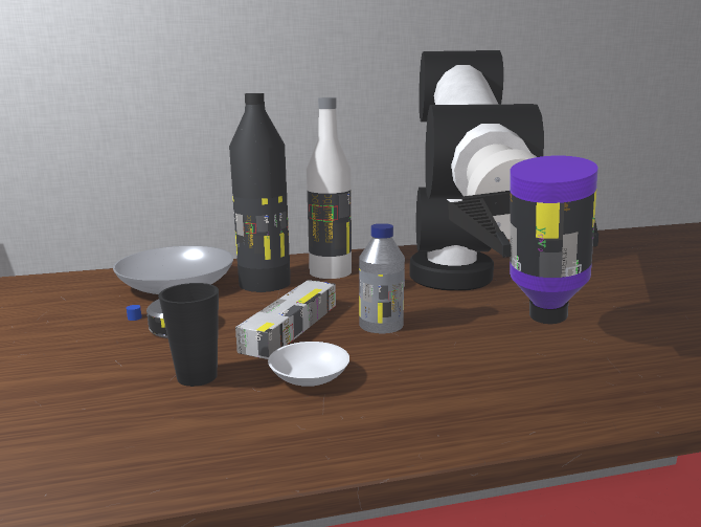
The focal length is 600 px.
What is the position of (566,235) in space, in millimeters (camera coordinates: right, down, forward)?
(154, -20, 429)

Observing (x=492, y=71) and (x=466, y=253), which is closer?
(x=492, y=71)

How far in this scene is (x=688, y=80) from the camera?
1.526 meters

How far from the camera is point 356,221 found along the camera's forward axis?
4.646 feet

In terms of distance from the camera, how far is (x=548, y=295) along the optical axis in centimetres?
45.7

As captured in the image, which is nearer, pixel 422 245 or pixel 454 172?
pixel 454 172

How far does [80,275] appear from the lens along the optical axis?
1.070 m

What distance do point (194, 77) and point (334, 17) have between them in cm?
32.1

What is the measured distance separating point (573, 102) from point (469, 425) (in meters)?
1.112

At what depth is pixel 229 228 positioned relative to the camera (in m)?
1.346

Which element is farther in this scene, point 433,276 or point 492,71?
point 433,276

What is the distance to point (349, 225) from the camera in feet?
3.401

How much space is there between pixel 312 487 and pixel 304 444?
6.4 centimetres

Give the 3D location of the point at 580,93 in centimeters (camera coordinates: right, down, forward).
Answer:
(55.6, -41.0, 146.3)

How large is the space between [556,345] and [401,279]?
218 mm

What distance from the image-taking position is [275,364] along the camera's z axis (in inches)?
27.45

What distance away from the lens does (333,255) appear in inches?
40.44
